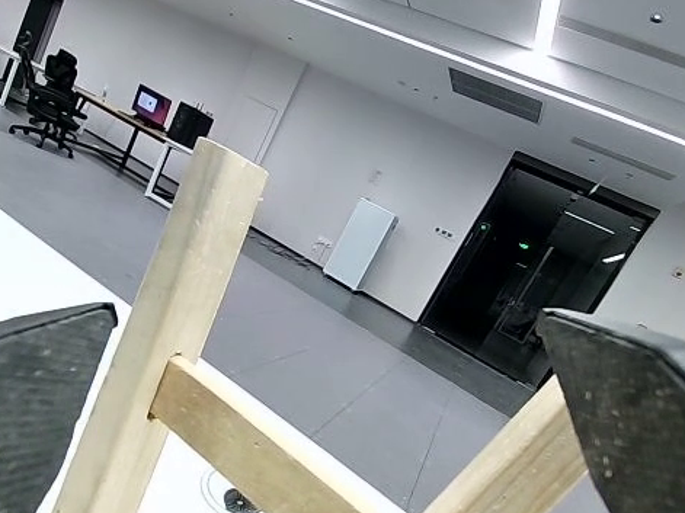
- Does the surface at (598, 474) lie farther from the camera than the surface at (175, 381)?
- No
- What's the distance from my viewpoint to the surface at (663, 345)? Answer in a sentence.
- The depth is 63 mm.
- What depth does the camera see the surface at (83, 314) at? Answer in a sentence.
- I'd estimate 82 mm.
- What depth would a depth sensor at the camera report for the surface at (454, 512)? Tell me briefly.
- Somewhere near 138 mm.
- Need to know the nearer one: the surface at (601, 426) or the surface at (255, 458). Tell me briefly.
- The surface at (601, 426).
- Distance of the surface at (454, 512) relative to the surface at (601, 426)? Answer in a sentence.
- It comes to 84 mm.
